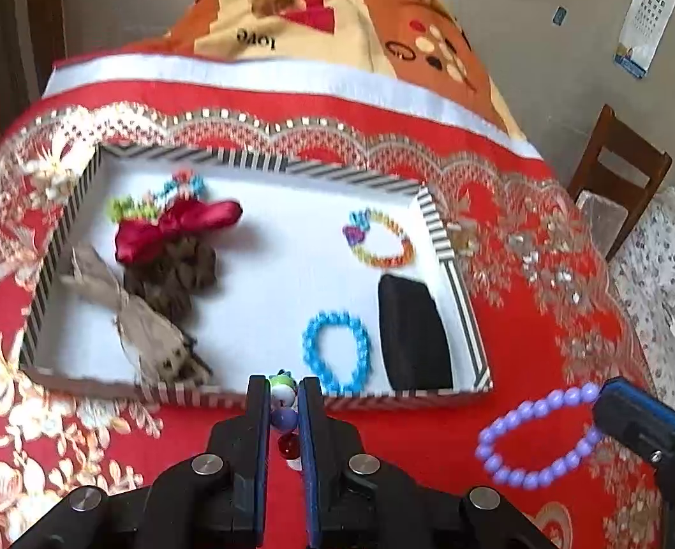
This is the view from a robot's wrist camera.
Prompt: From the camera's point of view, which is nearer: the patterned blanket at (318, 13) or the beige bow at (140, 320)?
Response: the beige bow

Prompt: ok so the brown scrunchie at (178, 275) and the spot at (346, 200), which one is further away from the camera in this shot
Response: the spot at (346, 200)

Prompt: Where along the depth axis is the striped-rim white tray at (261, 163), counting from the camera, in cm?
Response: 36 cm

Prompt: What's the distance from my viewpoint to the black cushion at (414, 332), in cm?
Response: 29 cm

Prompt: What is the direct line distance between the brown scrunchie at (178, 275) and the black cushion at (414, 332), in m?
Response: 0.18 m

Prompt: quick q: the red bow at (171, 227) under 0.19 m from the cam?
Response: no

